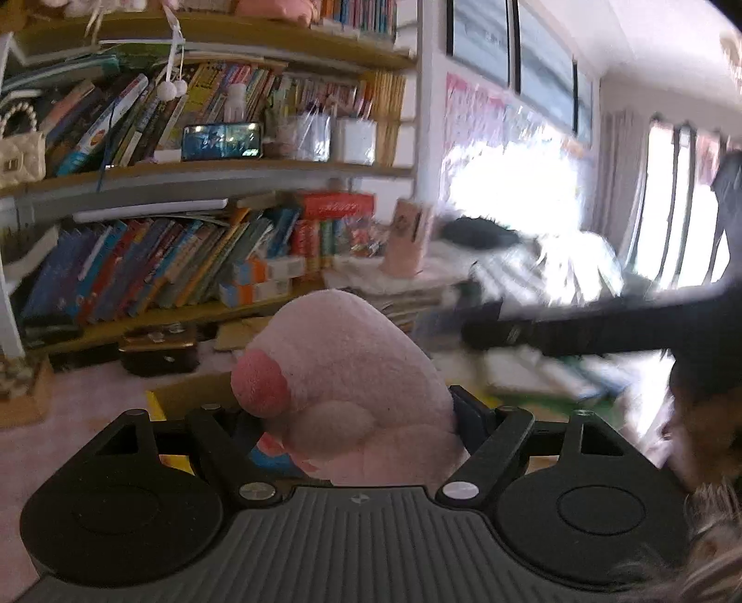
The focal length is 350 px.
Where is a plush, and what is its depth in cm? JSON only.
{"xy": [343, 394], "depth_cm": 10.7}
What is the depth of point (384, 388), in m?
0.110
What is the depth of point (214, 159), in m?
0.562
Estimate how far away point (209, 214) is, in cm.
64.5
